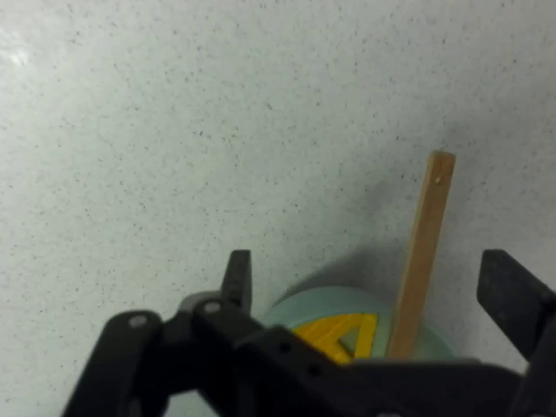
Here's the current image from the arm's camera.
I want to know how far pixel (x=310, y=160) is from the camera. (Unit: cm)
Approximately 30.3 cm

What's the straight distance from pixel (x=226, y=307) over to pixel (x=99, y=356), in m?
Approximately 0.033 m

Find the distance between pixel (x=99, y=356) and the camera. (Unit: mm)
Approximately 95 mm

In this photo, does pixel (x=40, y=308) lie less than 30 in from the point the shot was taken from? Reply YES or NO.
YES

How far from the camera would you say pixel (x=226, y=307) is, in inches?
Approximately 4.5 in

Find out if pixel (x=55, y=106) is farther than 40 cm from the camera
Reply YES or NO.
NO

